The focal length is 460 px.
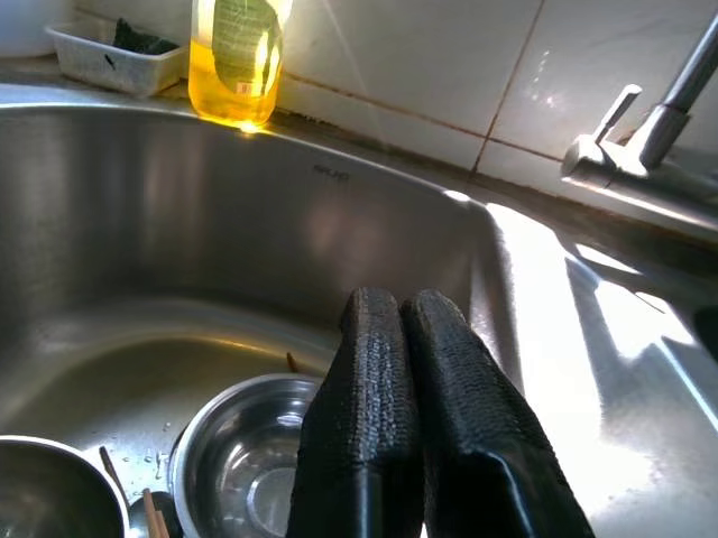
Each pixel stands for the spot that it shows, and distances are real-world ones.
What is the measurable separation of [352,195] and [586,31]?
8.76 inches

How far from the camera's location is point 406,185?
0.374 m

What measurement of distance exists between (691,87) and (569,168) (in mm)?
76

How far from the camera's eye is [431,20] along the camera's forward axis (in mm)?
369

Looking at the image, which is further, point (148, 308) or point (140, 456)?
point (148, 308)

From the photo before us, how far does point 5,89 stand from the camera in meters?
0.310

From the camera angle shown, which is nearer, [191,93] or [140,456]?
[140,456]

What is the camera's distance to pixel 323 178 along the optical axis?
382 millimetres

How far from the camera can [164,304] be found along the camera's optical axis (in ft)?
1.340

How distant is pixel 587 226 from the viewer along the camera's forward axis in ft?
1.255

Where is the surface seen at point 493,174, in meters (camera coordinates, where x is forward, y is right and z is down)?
(0.421, 0.122, -0.081)

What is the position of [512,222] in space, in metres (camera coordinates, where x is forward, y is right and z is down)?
(0.357, 0.118, -0.031)

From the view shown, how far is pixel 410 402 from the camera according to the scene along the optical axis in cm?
6.5

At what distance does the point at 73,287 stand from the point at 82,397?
0.283 ft

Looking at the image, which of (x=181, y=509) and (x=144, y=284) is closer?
(x=181, y=509)

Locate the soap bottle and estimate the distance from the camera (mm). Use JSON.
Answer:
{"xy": [237, 55], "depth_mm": 338}

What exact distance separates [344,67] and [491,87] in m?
0.128

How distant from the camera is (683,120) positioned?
0.900ft
